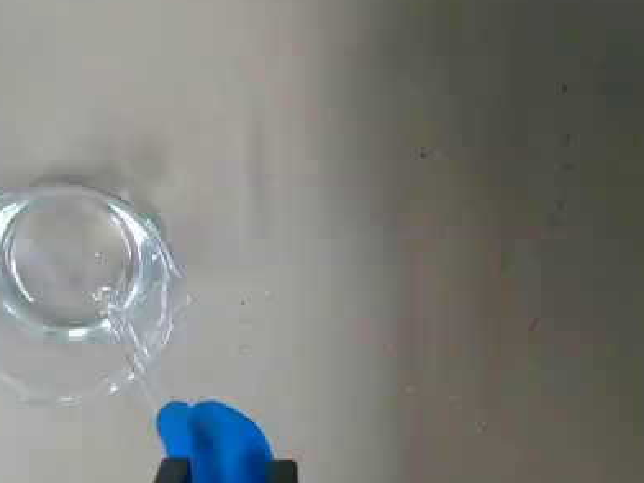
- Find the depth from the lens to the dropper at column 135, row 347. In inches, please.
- 14.9in.
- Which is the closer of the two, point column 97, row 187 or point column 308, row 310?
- Point column 97, row 187.
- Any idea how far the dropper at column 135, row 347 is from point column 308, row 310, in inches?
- 4.5in.
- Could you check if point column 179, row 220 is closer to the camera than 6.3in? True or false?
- False.
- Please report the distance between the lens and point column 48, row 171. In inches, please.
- 13.8in.
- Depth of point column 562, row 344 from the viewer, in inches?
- 19.5in.
